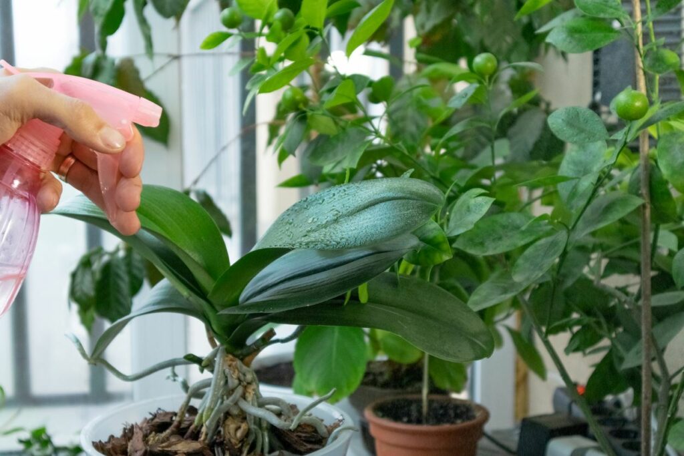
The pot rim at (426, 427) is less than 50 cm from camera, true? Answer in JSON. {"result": false}
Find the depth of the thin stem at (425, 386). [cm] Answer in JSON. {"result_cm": 94.8}
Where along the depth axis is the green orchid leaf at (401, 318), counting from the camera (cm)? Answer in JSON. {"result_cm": 72.1}
